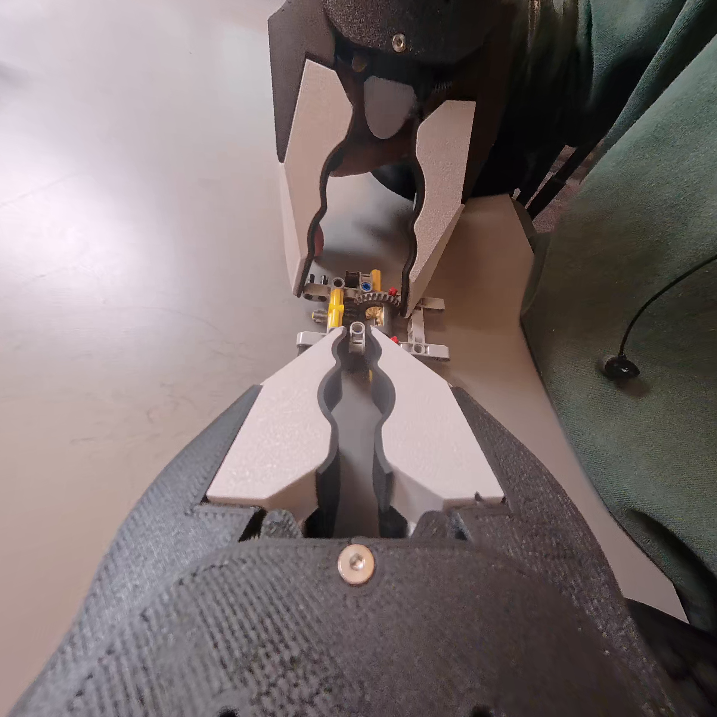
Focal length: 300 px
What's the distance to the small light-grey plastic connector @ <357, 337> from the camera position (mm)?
158
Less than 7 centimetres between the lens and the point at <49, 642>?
No
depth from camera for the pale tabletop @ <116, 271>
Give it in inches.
6.5
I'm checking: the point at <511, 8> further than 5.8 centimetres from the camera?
Yes
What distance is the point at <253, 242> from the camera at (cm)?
19.9
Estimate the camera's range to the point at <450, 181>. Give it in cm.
14.5
